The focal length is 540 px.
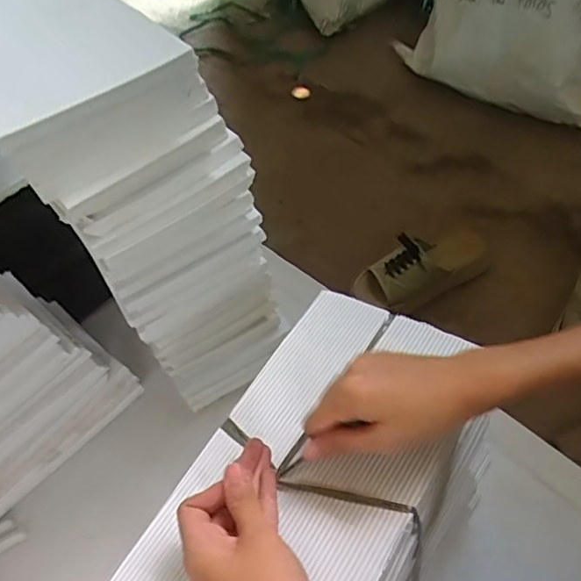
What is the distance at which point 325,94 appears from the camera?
1.272m

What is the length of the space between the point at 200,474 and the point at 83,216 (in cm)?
22.9

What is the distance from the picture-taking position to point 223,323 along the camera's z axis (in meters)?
0.667

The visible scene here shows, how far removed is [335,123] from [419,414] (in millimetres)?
1071

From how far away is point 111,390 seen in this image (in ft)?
2.371

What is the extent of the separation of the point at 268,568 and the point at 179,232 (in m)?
0.337

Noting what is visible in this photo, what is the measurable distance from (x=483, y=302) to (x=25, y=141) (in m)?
0.641

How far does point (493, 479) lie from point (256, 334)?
0.340m

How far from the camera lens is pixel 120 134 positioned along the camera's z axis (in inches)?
17.95

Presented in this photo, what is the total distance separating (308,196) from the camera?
41.94 inches

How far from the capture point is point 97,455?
0.717 meters

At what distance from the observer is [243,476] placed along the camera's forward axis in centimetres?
31.8

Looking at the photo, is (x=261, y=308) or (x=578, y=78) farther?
(x=578, y=78)

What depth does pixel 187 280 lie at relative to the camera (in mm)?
587

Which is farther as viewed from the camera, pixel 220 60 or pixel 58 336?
pixel 220 60

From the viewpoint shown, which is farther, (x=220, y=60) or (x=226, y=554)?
(x=220, y=60)

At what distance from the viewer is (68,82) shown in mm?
456

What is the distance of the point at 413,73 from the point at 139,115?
98.6 centimetres

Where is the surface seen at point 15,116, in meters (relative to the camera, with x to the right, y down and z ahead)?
(-0.189, -0.118, 0.430)

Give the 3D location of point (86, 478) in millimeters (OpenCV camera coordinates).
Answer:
(-256, 242, 703)

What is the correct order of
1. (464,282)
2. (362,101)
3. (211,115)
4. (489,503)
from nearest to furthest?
1. (211,115)
2. (489,503)
3. (464,282)
4. (362,101)

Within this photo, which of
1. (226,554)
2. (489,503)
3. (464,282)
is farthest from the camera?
(464,282)

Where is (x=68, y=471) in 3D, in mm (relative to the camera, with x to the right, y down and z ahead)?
(-279, 234, 708)
